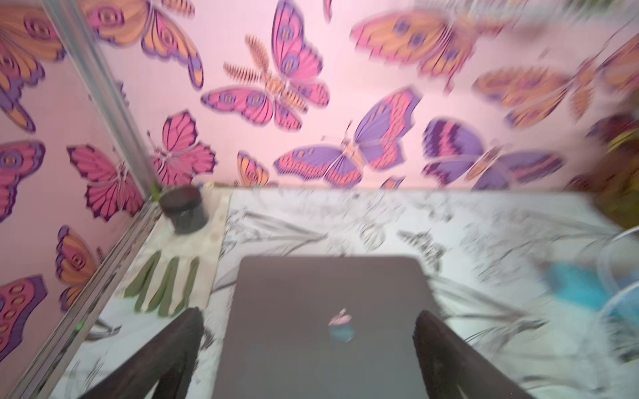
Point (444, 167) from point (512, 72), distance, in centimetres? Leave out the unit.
20.4
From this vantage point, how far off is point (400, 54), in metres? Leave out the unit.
0.402
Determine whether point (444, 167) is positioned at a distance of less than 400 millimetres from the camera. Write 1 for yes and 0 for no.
0
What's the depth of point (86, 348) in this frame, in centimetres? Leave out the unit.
28.5
